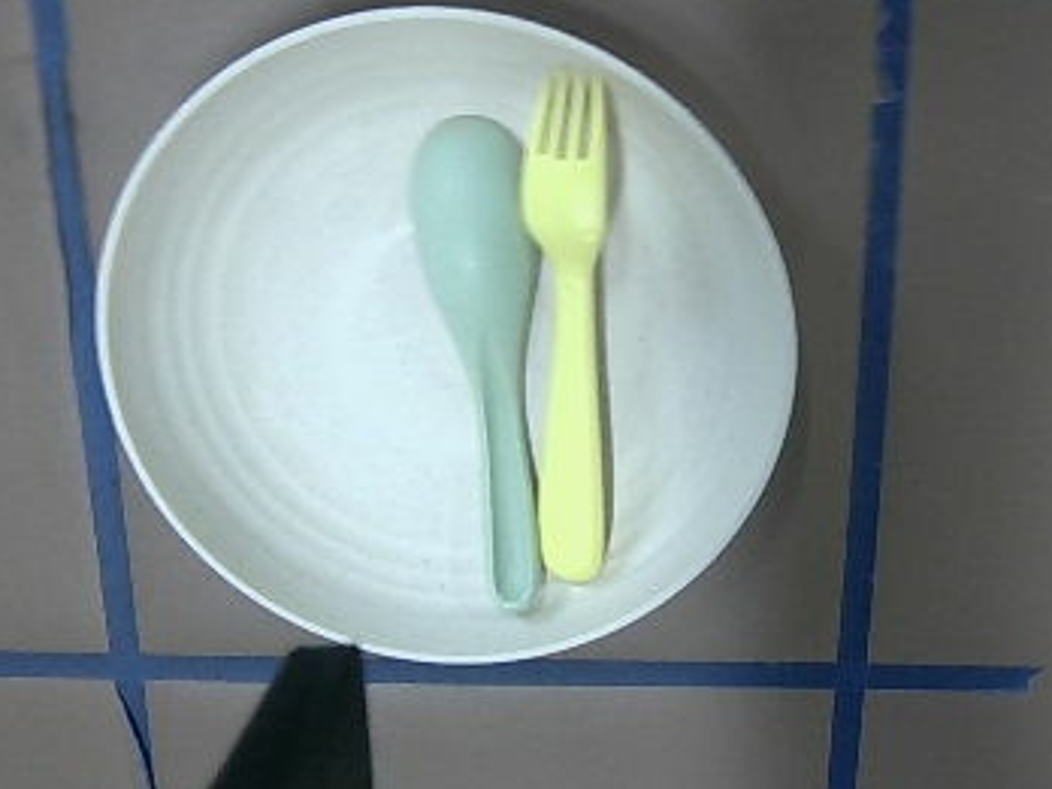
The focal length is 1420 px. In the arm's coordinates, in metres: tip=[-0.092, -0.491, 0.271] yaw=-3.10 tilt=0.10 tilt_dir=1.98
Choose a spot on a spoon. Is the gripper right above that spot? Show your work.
Spoon: pixel (464, 188)
Going straight down, the gripper lands at: (711, 199)
Gap right in the image: about -0.071 m
Gap up in the image: about 0.007 m
Image right, in the arm's axes = (cos(yaw), sin(yaw)) = (cos(-3.10), sin(-3.10)) = (-0.999, -0.042)
Image up, in the arm's axes = (-sin(yaw), cos(yaw)) = (0.042, -0.999)
Move = gap right * image right + gap up * image up = -0.071 * (-0.999, -0.042) + 0.007 * (0.042, -0.999) = (0.071, -0.004) m
Goal = tip + move = (-0.092, -0.491) + (0.071, -0.004) = (-0.021, -0.495) m
Distance to move = sqrt(0.071^2 + (-0.004)^2) = 0.071 m
Lined up (within 0.02 m)? 0.071 >= 0.02, so no
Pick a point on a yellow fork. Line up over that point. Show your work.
Yellow fork: pixel (563, 173)
Going straight down, the gripper lands at: (711, 199)
Gap right in the image: about -0.042 m
Gap up in the image: about 0.013 m
Image right, in the arm's axes = (cos(yaw), sin(yaw)) = (cos(-3.10), sin(-3.10)) = (-0.999, -0.042)
Image up, in the arm's axes = (-sin(yaw), cos(yaw)) = (0.042, -0.999)
Move = gap right * image right + gap up * image up = -0.042 * (-0.999, -0.042) + 0.013 * (0.042, -0.999) = (0.043, -0.011) m
Goal = tip + move = (-0.092, -0.491) + (0.043, -0.011) = (-0.049, -0.502) m
Distance to move = sqrt(0.043^2 + (-0.011)^2) = 0.044 m
Lined up before moving (within 0.02 m)? 0.044 >= 0.02, so no
